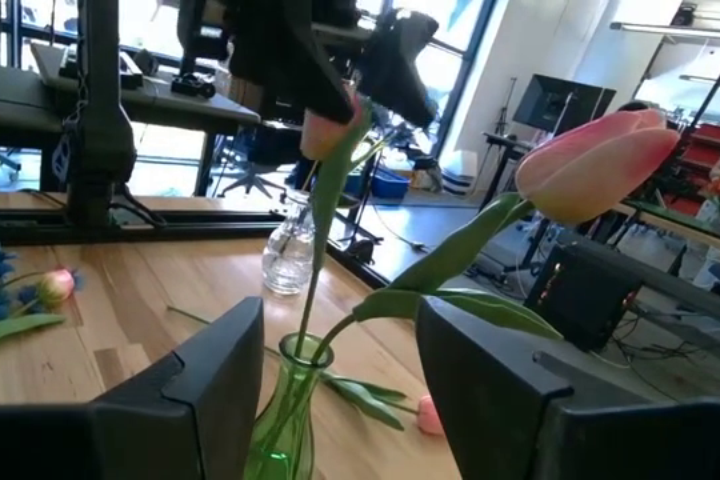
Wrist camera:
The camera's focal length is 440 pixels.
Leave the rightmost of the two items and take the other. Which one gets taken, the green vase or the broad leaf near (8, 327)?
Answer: The broad leaf.
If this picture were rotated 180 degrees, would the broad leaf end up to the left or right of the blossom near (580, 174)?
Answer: Right.
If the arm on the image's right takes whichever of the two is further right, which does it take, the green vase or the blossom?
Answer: The blossom.
